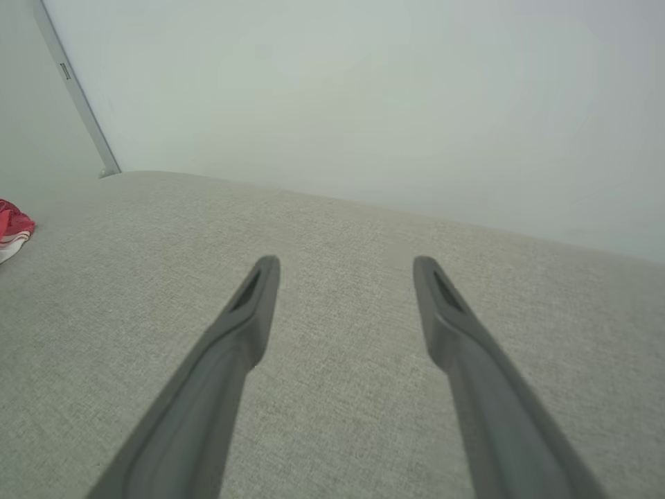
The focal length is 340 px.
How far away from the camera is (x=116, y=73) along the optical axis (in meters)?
0.758

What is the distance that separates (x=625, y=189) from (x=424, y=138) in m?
0.274

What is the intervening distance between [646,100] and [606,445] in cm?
39.9

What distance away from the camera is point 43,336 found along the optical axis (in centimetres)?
26.8

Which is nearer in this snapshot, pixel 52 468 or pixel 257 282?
pixel 257 282

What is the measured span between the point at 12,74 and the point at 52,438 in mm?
906

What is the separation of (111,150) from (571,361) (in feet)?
3.696

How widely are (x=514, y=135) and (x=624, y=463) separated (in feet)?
1.323

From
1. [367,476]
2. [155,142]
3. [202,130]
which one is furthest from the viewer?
[155,142]

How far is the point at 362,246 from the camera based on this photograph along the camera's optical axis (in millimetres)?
327

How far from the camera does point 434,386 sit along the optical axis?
202mm

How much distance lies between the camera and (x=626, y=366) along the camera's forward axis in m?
0.200

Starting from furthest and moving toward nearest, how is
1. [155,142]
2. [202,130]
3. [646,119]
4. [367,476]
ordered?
[155,142]
[202,130]
[646,119]
[367,476]

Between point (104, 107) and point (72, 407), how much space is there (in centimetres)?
88.4

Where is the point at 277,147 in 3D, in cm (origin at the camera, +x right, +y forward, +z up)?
(-10.7, 65.2, 19.8)

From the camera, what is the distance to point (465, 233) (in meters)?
0.344

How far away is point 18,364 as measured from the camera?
0.817ft

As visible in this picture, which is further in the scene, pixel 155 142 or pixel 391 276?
pixel 155 142

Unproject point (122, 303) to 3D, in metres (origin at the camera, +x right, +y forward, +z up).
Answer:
(-0.178, 0.288, -0.046)

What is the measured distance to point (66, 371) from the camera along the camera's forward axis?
238 mm

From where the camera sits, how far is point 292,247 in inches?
13.18

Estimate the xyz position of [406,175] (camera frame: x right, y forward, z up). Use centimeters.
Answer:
(12.2, 55.5, 12.3)

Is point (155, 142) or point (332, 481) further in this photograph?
point (155, 142)
